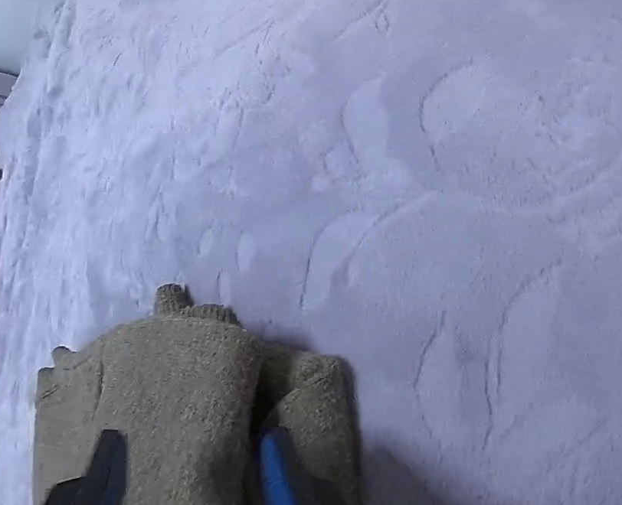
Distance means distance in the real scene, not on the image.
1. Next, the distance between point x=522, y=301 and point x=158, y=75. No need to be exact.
0.29 meters.
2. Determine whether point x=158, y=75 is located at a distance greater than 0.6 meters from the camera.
No.
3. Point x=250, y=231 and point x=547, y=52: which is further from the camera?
Point x=250, y=231.
